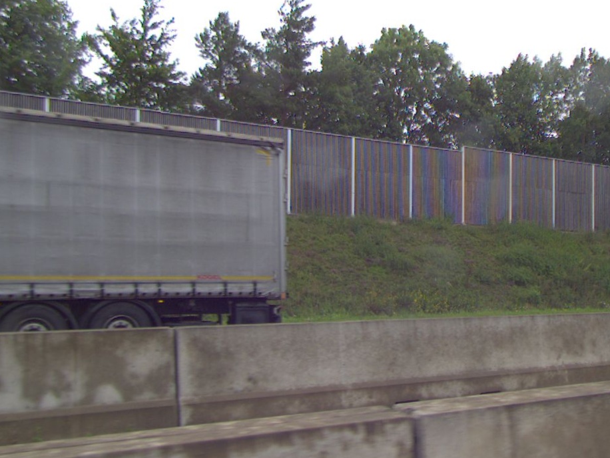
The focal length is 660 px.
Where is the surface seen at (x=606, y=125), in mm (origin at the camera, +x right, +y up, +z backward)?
(23210, 7700, -48740)

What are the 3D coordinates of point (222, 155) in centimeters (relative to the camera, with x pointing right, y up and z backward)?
(-146, 128, -1224)

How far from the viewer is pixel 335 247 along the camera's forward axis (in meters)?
13.1

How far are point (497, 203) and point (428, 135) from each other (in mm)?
6612

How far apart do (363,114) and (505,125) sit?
11197 mm

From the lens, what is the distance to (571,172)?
45.7m

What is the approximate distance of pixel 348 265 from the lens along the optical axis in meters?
13.0

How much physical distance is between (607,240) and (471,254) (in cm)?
1351

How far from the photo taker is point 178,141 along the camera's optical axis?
12.0m

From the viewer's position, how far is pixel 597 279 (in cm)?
3681

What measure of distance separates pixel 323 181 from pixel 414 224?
25.1 m

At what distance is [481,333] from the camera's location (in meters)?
7.56

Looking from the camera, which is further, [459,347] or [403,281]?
[403,281]

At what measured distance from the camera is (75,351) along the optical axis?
5.75 meters

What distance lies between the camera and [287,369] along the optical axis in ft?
21.4

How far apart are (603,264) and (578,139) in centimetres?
1337

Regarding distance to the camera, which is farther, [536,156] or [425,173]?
[536,156]

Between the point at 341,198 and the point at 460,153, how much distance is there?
30.1 meters

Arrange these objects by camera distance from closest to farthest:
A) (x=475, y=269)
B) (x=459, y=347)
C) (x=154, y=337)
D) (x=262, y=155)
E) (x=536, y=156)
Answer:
(x=154, y=337) → (x=459, y=347) → (x=262, y=155) → (x=475, y=269) → (x=536, y=156)

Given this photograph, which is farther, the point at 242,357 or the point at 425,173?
the point at 425,173

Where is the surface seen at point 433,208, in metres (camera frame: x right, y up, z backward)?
(8.07, 1.23, -40.42)

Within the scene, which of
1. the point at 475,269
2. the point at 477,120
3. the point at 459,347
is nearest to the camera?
the point at 459,347

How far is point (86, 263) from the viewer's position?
11126 millimetres
